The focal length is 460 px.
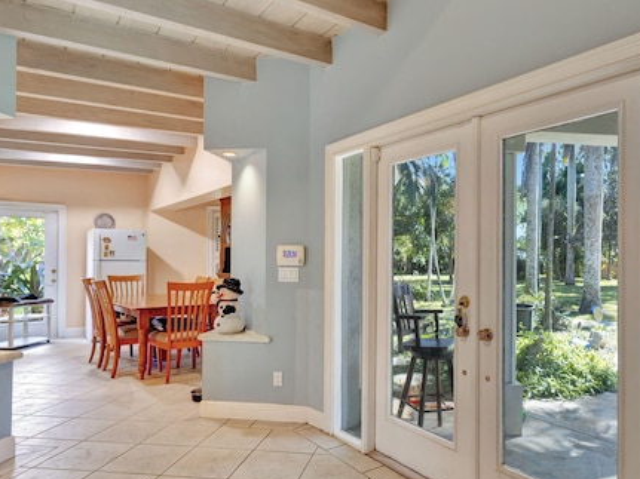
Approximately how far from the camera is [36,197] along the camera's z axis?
7.96m

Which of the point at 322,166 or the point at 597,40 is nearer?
the point at 597,40

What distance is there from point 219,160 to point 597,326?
466cm

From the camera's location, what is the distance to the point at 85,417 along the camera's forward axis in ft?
13.0

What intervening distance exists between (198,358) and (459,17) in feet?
17.1

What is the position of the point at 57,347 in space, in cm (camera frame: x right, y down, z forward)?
(-375, 158, 715)

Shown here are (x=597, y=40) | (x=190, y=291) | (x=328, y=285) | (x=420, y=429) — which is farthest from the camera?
(x=190, y=291)

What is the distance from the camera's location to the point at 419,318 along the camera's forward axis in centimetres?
271

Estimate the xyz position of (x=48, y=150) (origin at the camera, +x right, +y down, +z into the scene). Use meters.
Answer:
(-3.53, -1.16, 6.64)

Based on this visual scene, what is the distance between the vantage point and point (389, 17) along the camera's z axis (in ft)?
9.54

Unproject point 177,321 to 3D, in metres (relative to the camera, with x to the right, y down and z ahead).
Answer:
(-1.48, 0.87, 5.09)

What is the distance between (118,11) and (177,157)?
4.36 meters

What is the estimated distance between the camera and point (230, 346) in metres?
3.85

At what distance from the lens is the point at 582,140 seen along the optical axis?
1.85 meters

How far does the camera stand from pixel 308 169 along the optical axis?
3703 mm

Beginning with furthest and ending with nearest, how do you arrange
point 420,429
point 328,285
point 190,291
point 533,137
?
point 190,291 → point 328,285 → point 420,429 → point 533,137

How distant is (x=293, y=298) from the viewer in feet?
12.2

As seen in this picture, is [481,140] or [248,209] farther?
[248,209]

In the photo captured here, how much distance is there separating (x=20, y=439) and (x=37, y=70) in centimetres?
270

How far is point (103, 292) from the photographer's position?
5.52m

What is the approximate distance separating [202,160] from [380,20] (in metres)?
3.71

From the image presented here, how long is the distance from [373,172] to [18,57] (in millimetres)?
2758

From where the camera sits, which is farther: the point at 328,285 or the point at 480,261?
the point at 328,285
